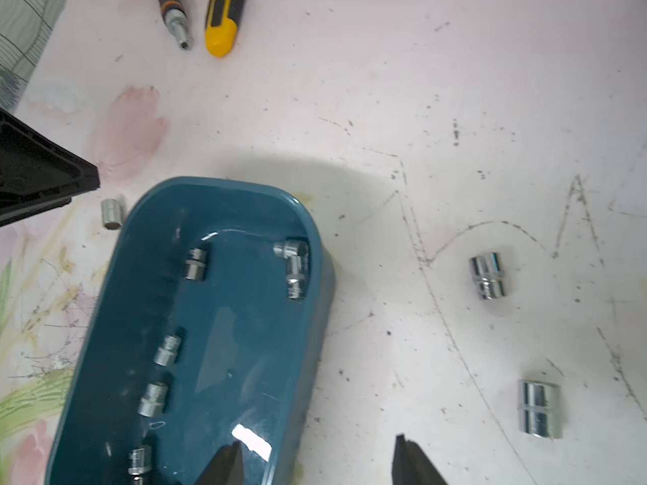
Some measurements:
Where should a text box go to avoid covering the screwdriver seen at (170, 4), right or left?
right
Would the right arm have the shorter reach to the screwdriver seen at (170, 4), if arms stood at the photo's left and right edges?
no
